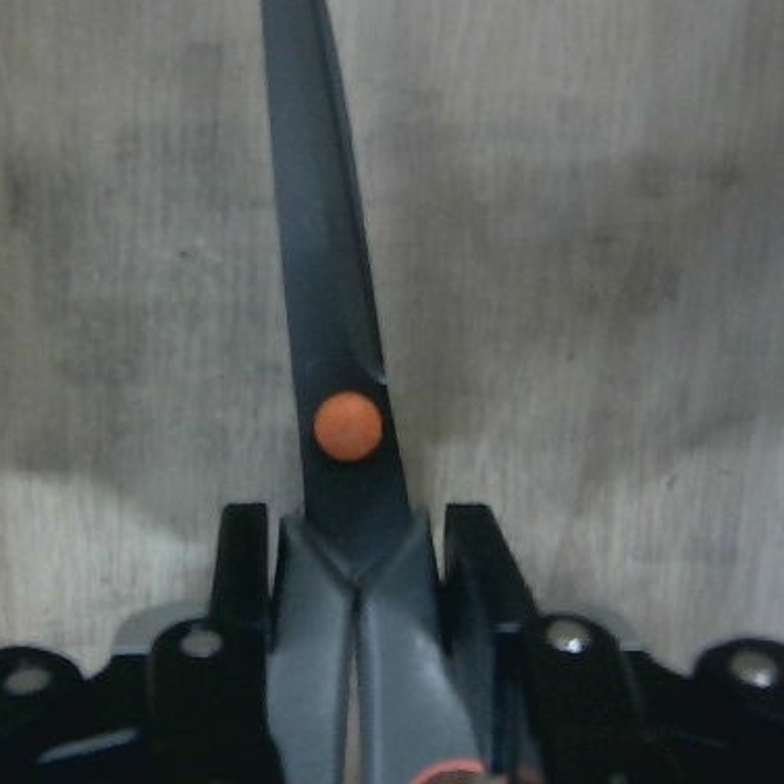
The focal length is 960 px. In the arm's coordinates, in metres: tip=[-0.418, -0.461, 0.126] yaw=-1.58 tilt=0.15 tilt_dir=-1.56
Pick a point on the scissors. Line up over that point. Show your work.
Scissors: at (321, 288)
Spot straight below the gripper: (354, 633)
Gap right in the image ≈ -0.007 m
Gap up in the image ≈ 0.060 m
Image right, in the arm's axes = (cos(yaw), sin(yaw)) = (cos(-1.58), sin(-1.58)) = (-0.009, -1.000)
Image up, in the arm's axes = (-sin(yaw), cos(yaw)) = (1.000, -0.009)
Move = gap right * image right + gap up * image up = -0.007 * (-0.009, -1.000) + 0.060 * (1.000, -0.009) = (0.060, 0.006) m
Target = tip + move = (-0.418, -0.461) + (0.060, 0.006) = (-0.358, -0.455) m
Length of the move = sqrt(0.060^2 + 0.006^2) = 0.060 m
Lined up to begin with (within 0.02 m)? 0.060 >= 0.02, so no
